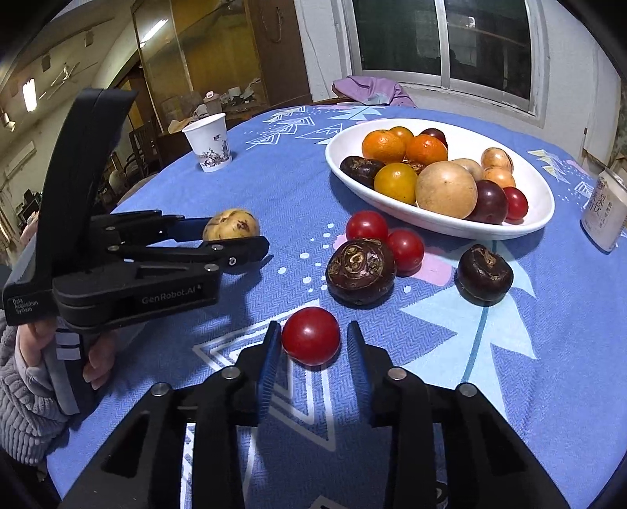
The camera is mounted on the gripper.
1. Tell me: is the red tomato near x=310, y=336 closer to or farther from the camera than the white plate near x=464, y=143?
Closer.
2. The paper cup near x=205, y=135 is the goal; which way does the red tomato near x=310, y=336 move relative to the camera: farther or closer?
Farther.
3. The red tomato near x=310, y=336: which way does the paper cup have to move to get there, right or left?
Right.
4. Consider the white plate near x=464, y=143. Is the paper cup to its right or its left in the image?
Left.
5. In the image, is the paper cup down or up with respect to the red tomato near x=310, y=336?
Up.
